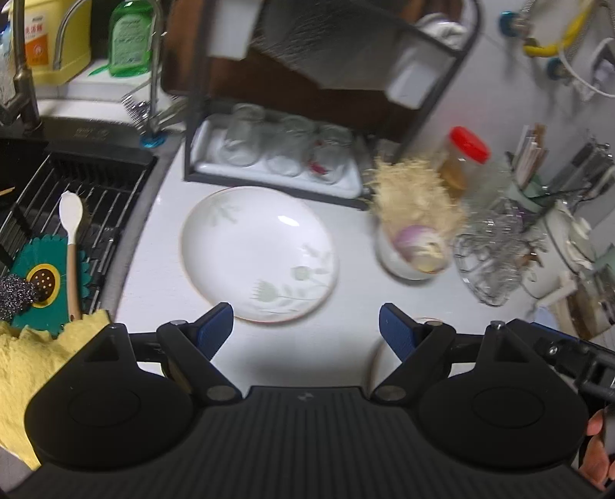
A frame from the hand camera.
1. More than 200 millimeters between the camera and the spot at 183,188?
Yes.
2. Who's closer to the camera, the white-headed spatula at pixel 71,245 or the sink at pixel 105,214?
The white-headed spatula.
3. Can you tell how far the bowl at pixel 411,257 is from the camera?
Approx. 352 millimeters.
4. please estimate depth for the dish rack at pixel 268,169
Approx. 455 millimeters.
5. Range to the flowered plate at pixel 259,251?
Approx. 362 millimeters.
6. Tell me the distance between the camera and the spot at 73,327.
Approx. 238 millimeters.
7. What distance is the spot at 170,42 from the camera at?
Approx. 314 millimeters.
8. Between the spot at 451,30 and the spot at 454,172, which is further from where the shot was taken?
The spot at 454,172.
